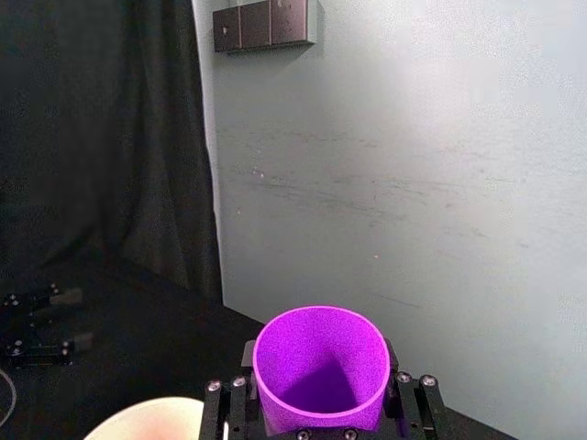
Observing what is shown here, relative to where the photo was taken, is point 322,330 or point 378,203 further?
point 378,203

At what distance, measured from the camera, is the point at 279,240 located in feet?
3.03

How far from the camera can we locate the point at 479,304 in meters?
0.67

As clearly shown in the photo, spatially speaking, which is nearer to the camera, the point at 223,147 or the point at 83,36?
the point at 83,36

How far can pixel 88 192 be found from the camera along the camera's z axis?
83.0 cm

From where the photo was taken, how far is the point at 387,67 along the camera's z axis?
0.67 meters

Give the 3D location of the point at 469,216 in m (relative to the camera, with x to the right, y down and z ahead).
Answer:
(0.317, -0.007, 0.646)

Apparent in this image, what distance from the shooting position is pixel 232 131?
3.066 feet

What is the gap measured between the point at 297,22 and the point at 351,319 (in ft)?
2.34

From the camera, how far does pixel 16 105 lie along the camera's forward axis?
707 mm

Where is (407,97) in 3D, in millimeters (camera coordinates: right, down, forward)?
(211, -226, 661)

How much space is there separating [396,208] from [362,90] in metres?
0.24

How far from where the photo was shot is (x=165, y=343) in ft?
1.81

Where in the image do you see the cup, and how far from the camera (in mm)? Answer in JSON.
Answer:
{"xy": [320, 370], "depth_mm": 168}

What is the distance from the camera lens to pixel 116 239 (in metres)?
0.90

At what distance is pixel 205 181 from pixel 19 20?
1.603 ft

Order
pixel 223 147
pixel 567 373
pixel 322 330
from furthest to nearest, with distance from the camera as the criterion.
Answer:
pixel 223 147
pixel 567 373
pixel 322 330

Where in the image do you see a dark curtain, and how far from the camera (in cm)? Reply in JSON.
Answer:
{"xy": [102, 137], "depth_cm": 82.0}

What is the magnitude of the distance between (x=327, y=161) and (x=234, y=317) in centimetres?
38.4
